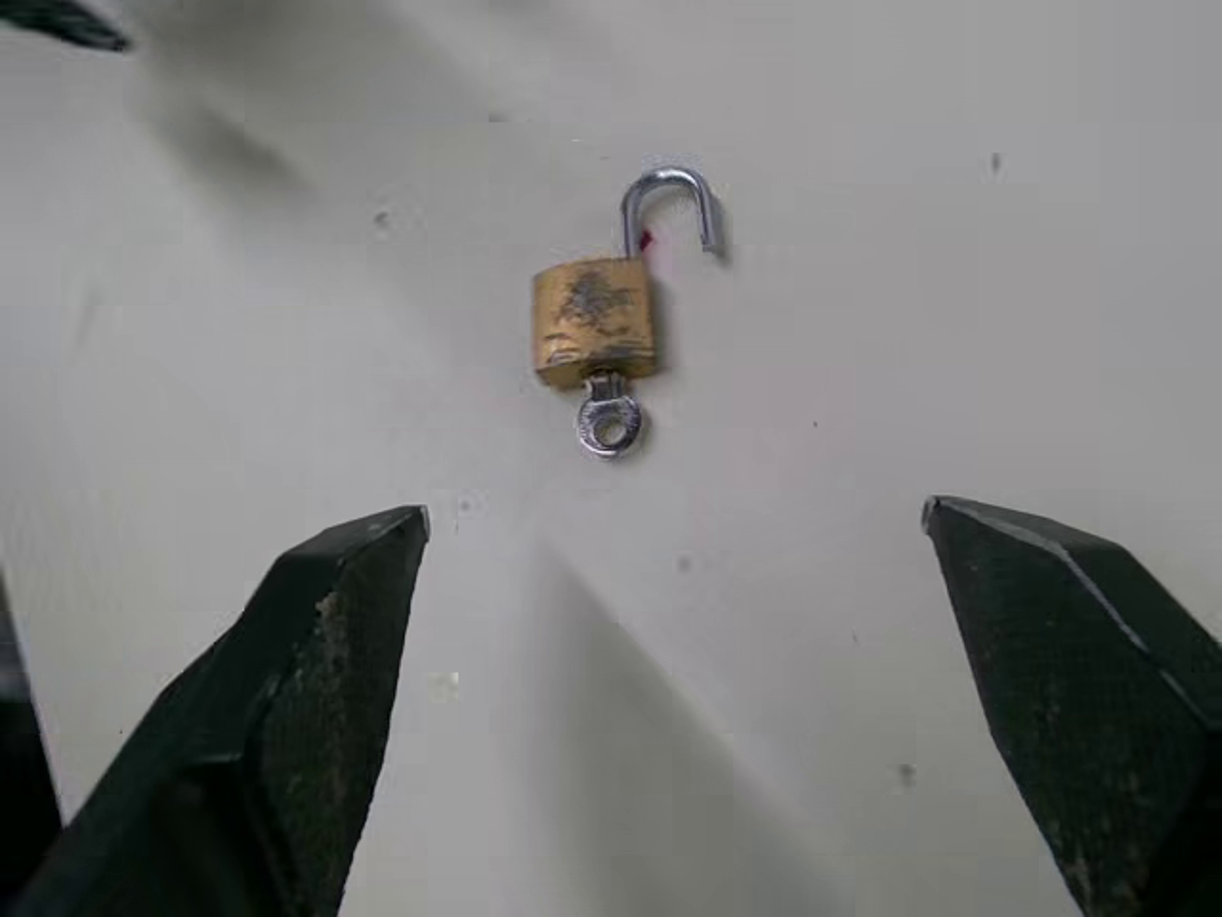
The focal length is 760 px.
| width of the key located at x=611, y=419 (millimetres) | 12 |
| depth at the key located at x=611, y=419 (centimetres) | 14.4 |
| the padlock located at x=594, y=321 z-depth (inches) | 5.6 |
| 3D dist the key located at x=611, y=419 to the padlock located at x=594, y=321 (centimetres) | 1.9 |
